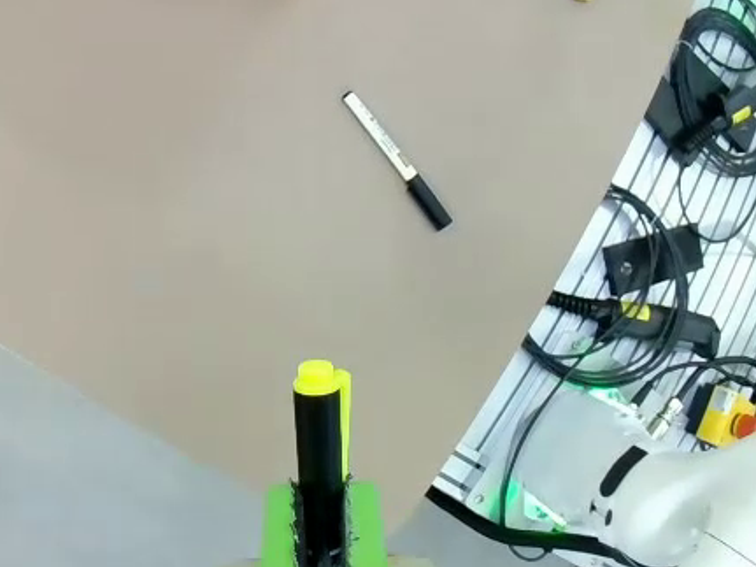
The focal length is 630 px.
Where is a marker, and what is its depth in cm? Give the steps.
Location: (427, 199)
Edge pixels: (348, 94), (446, 227)
Size in the image = √((446 - 348)² + (227 - 94)²) = 165 px
Real size ≈ 13.6 cm
Distance from the camera = focal length × real size / size in the image = 630 × 13.6 / 165 = 51.9 cm
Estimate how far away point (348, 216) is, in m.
0.513
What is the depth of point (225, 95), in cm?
48.9
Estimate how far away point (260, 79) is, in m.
0.490
